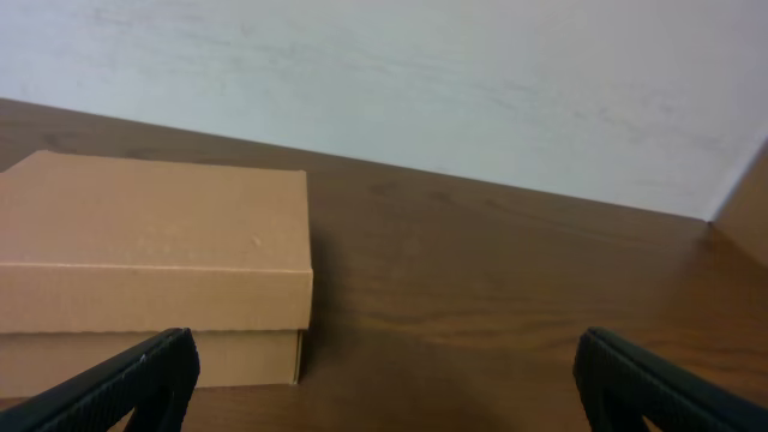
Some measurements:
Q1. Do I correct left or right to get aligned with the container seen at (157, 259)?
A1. left

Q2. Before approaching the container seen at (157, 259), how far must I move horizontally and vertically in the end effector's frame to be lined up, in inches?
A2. 4.6 in to the left, then 1.3 in down

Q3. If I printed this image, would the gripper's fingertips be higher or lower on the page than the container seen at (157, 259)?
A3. lower

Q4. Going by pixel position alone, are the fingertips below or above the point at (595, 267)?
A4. below

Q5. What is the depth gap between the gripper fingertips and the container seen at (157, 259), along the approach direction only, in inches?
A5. approximately 4.0 in

